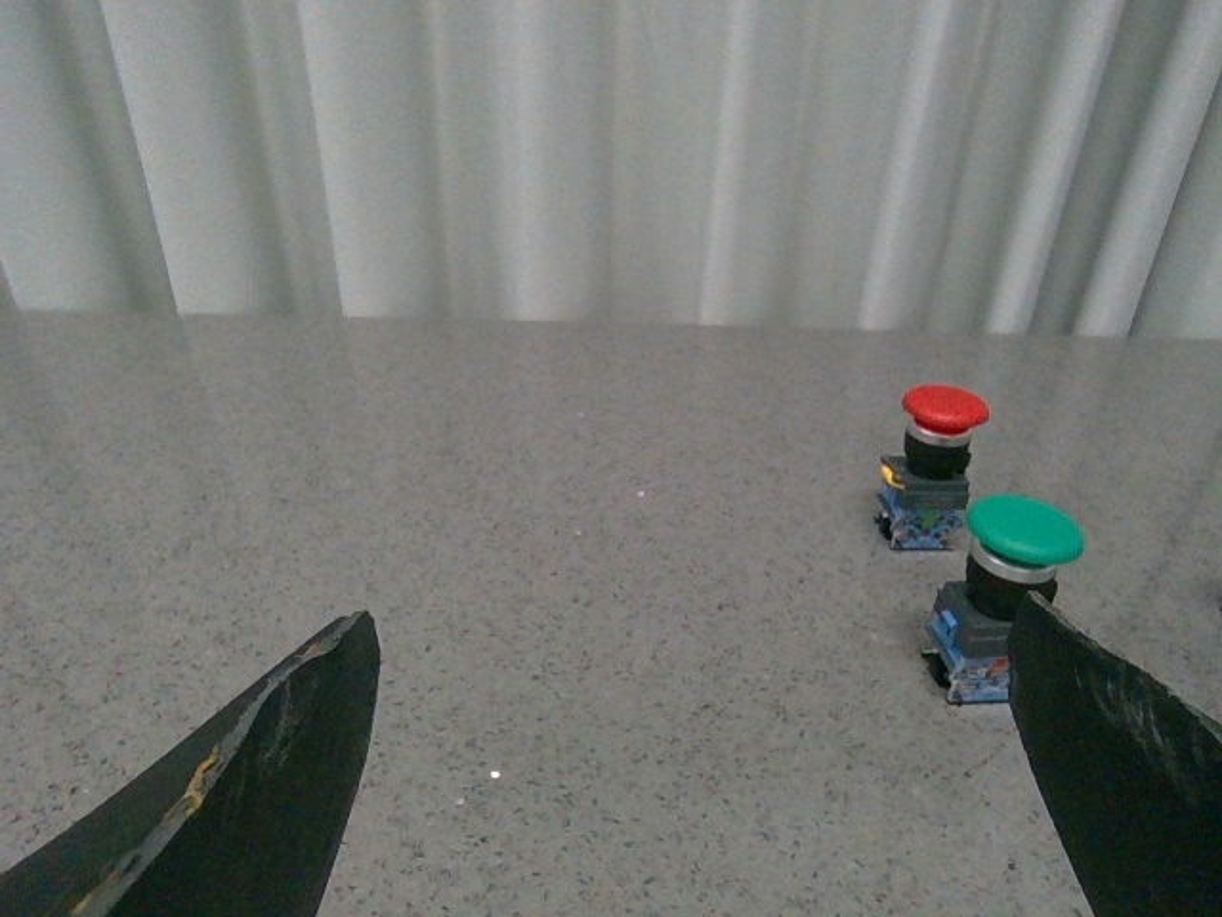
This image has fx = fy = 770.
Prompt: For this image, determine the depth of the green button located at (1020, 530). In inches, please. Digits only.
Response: 10.4

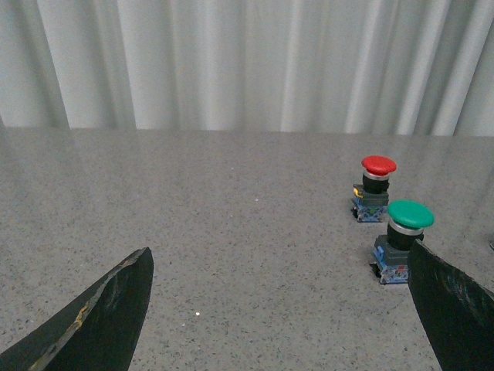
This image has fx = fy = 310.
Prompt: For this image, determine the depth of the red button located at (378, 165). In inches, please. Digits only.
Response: 13.7

